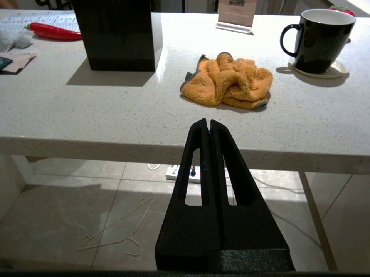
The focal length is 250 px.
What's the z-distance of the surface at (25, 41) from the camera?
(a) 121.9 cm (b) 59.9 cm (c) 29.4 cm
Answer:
b
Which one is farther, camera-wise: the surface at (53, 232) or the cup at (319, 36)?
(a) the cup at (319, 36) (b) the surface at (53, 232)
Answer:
b
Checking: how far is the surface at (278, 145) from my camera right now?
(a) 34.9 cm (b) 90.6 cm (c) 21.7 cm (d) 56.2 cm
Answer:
a
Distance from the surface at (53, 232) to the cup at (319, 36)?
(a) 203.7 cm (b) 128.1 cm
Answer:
b
